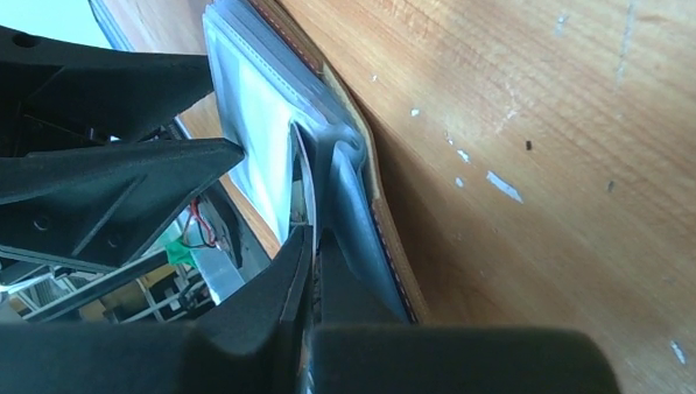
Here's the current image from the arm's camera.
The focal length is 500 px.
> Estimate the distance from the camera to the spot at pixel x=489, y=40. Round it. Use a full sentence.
Relative to the camera, the spot at pixel x=489, y=40 sits at a depth of 8 centimeters.
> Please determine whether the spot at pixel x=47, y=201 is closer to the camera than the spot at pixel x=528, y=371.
No
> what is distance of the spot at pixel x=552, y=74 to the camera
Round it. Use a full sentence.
The spot at pixel x=552, y=74 sits 8 centimeters from the camera.
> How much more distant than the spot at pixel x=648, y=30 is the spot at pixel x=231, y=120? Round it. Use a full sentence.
Depth-wise, the spot at pixel x=231, y=120 exceeds the spot at pixel x=648, y=30 by 13 centimeters.
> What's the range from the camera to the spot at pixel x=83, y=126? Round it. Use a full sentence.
Seen from the camera, the spot at pixel x=83, y=126 lies at a depth of 22 centimeters.
